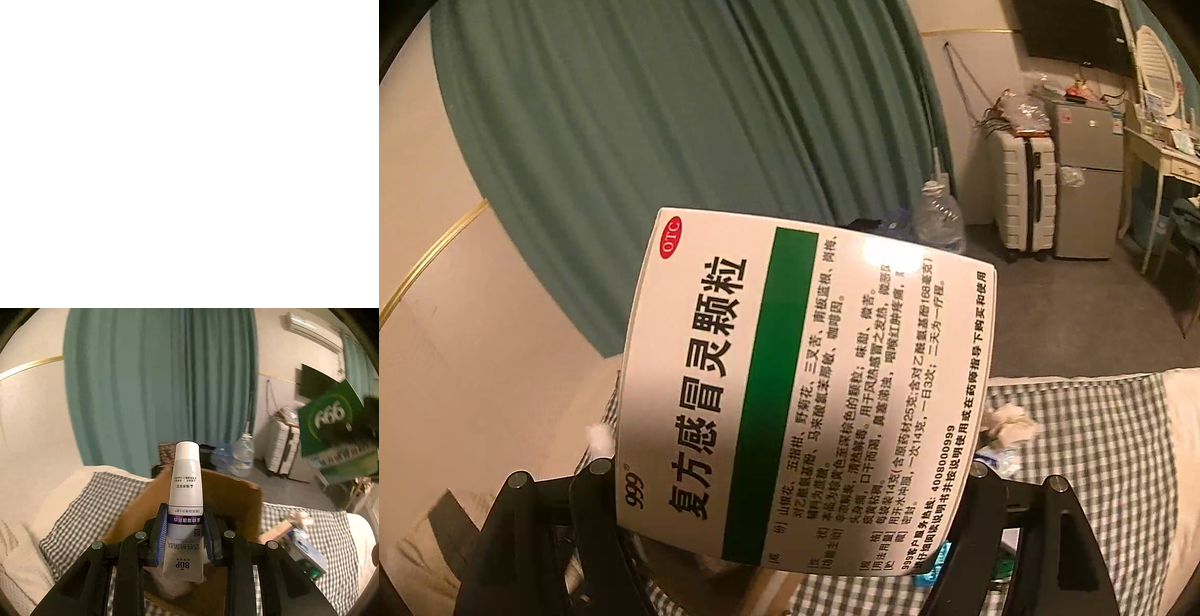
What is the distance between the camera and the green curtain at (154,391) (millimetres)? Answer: approximately 1157 mm
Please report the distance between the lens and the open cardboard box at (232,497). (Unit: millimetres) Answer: approximately 317 mm
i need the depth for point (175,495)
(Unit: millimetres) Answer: approximately 111 mm
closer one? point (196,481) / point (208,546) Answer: point (208,546)
